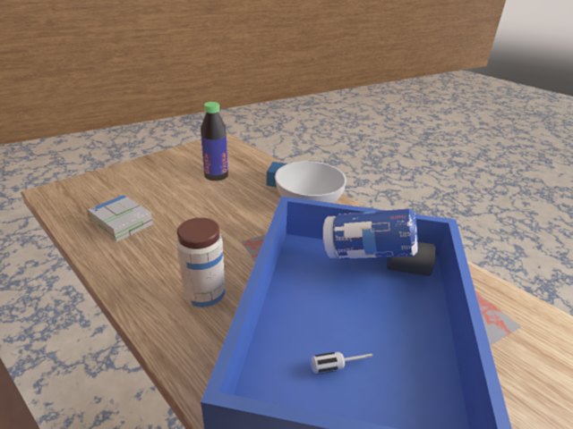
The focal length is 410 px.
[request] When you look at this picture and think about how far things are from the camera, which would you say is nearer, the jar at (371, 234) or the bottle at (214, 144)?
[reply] The jar.
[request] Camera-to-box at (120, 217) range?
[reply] Approx. 74.0 centimetres.
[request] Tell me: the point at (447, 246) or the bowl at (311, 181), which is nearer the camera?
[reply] The point at (447, 246).
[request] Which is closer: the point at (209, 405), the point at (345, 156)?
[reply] The point at (209, 405).
